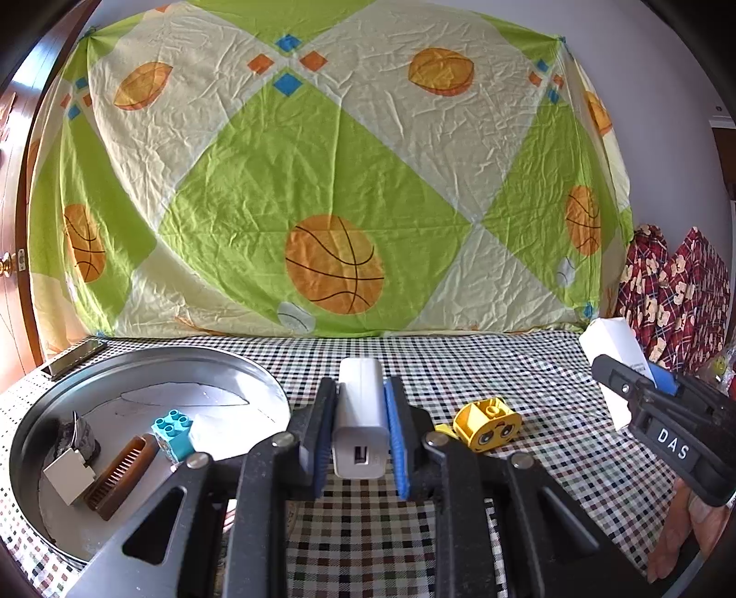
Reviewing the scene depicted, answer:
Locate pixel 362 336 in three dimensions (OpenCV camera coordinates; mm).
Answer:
(5, 38, 490)

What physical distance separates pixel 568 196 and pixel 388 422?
62.5 centimetres

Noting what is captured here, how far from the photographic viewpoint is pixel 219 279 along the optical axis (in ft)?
1.38

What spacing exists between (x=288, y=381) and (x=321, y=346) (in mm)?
115

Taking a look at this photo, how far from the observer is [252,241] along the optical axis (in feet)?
1.31

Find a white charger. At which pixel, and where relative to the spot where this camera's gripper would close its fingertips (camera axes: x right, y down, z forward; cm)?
[360,419], offset (0.0, 0.4, -3.1)

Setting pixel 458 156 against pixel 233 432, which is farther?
pixel 458 156

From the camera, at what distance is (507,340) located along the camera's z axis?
0.47m

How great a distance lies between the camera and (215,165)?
13.76 inches

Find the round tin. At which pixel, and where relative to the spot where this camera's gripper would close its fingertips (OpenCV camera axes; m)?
(258, 368), offset (-0.090, 0.013, 0.105)

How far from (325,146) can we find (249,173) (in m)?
0.12

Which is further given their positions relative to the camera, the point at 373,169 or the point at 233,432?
the point at 373,169

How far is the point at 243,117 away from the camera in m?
0.33

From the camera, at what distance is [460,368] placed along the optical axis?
390mm

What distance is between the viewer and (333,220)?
0.41 metres

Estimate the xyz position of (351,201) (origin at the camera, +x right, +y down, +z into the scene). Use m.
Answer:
(-0.013, -0.171, 0.400)

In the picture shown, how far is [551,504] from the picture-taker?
4.8 cm

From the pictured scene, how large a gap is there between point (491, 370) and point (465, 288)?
0.514 feet

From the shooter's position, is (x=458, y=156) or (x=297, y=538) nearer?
(x=297, y=538)
